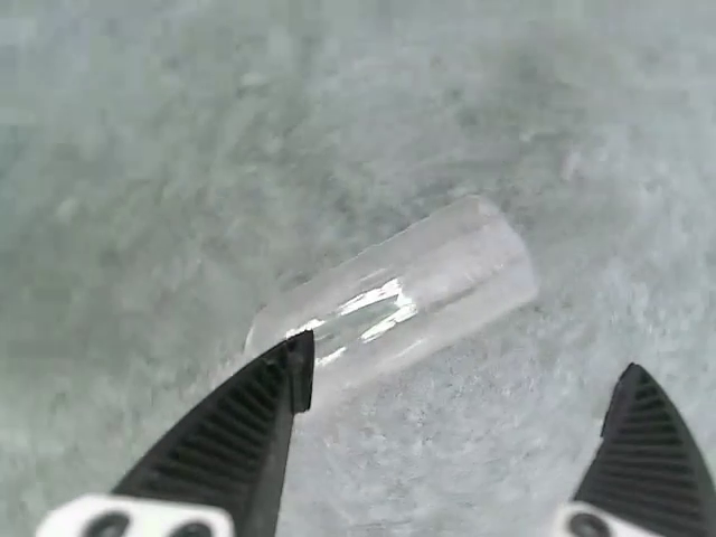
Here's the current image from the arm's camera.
camera proximity the spot at pixel (410, 481) vs the spot at pixel (47, 361):
The spot at pixel (47, 361)
estimated depth of the spot at pixel (650, 204):
21.4 cm
distance from camera to the spot at pixel (589, 141):
19.4 cm
the spot at pixel (479, 375) depth from viewpoint:
22.6 cm
the spot at pixel (72, 429) distance from lens:
18.1 cm
the spot at pixel (430, 161) camera range:
17.9 cm
distance from the spot at pixel (72, 429) to the spot at pixel (650, 204):
24.3 cm
